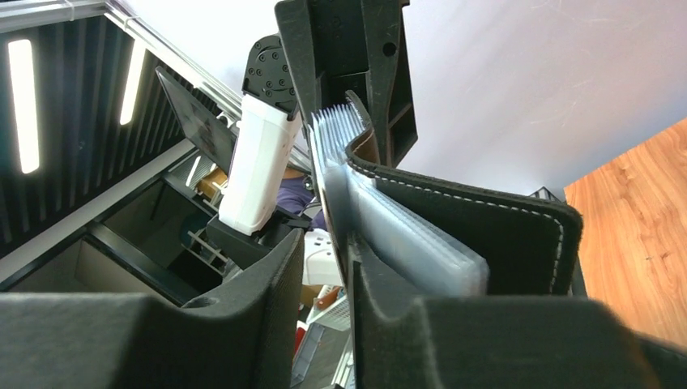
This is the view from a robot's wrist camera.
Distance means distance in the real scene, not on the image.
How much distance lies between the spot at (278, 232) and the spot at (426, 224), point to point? It comes to 39.2 cm.
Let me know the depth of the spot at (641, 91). Estimated at 50.2 cm.
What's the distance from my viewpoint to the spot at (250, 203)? Around 41.1 cm.
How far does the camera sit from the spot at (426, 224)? 9.8 cm.
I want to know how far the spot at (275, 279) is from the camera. Somewhere near 9.0 cm.
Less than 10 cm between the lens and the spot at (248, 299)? yes
